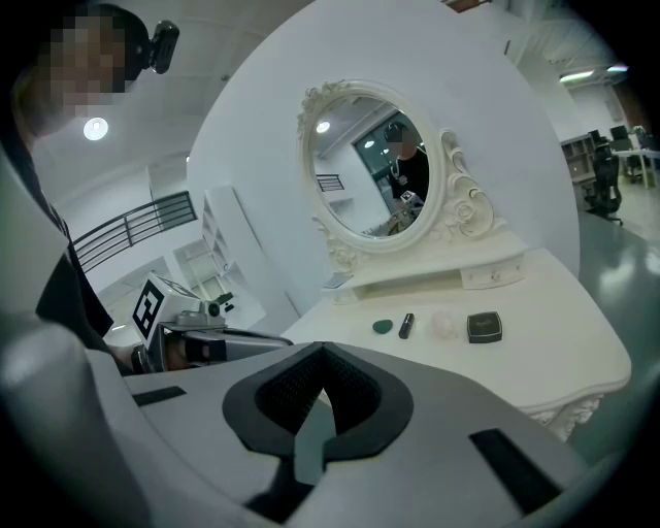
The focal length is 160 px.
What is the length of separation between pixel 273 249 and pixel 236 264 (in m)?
0.331

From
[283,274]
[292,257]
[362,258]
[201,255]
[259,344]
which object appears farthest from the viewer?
[201,255]

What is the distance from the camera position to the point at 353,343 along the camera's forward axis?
40.7 cm

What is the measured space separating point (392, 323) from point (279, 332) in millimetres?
1090

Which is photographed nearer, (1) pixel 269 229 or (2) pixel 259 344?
(2) pixel 259 344

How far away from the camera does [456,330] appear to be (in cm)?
26.1

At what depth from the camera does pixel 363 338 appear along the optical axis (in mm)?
407

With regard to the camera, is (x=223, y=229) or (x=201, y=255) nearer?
(x=223, y=229)

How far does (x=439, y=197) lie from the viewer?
378 millimetres

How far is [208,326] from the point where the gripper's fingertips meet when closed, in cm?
13.2

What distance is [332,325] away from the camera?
55.9cm

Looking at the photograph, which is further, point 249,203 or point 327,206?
point 249,203

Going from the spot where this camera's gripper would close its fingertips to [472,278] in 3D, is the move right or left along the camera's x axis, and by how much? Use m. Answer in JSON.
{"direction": "right", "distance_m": 0.385}

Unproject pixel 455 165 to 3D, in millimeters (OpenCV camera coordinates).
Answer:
(353, -276, 315)

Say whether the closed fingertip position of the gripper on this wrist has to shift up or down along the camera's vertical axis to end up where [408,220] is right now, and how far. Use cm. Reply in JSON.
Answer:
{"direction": "up", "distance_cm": 21.0}

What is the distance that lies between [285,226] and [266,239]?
0.934ft

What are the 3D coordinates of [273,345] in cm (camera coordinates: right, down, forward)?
(-5.0, 7.5, 13.1)

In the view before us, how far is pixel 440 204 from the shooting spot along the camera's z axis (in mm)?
385

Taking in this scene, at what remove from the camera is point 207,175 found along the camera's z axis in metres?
1.470

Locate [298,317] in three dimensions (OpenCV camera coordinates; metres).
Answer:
(-0.262, 0.471, 1.364)

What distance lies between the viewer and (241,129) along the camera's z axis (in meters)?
0.866

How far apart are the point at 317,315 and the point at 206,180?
2137mm

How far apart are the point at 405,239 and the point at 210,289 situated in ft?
13.490

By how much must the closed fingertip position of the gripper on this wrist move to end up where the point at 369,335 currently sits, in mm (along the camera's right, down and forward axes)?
(125, 144, 300)

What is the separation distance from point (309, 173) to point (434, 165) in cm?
49.7

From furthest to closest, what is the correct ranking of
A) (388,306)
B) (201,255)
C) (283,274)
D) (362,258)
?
(201,255) → (283,274) → (362,258) → (388,306)

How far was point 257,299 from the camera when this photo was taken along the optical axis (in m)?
1.172
